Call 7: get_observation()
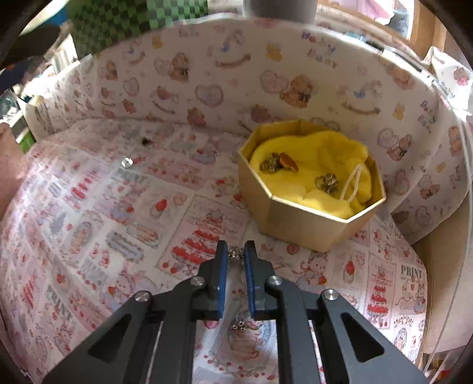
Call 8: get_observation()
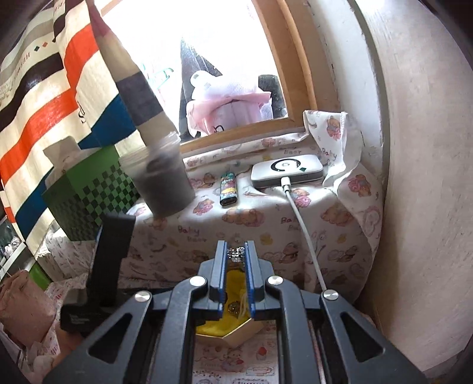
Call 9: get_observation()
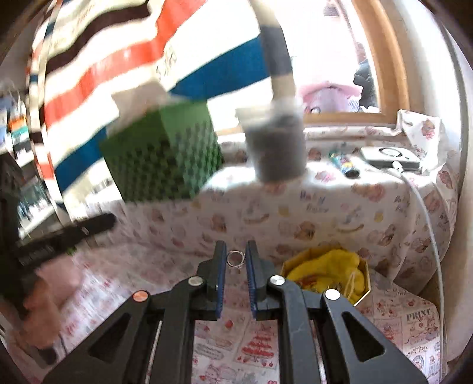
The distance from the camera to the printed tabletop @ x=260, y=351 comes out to 0.158 metres.
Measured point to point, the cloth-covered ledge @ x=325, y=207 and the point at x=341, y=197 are 0.023 metres apart.
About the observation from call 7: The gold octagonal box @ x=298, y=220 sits 0.106 metres from the camera.
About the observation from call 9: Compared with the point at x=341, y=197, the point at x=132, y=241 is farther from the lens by 0.245 metres.
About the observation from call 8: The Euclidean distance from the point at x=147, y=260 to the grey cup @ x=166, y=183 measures 0.158 metres.
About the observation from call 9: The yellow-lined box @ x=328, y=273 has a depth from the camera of 0.217 metres.
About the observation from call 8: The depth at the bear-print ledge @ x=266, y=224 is 0.208 metres.
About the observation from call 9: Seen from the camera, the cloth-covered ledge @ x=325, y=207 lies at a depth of 0.199 metres.
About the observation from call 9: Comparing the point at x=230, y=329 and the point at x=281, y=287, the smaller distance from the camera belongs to the point at x=281, y=287.
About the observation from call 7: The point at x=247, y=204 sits 0.151 metres from the camera.
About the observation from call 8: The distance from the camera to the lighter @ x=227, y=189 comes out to 0.243 metres.
